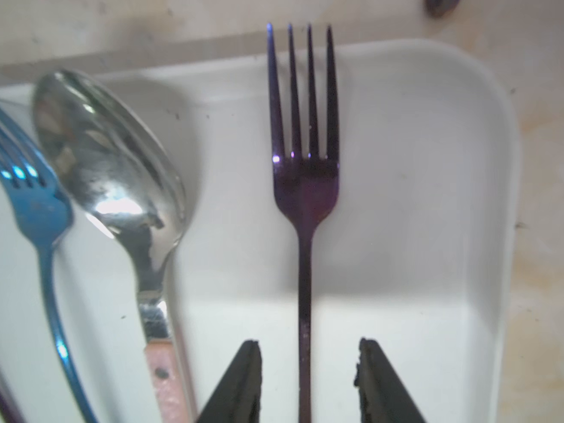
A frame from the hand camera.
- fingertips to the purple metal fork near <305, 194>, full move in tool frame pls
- 0.2 inches to the left, then 1.5 inches up, then 1.0 inches forward
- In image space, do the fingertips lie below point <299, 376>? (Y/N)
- N
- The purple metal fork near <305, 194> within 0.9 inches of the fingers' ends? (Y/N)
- N
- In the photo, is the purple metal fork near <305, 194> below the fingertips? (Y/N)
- N
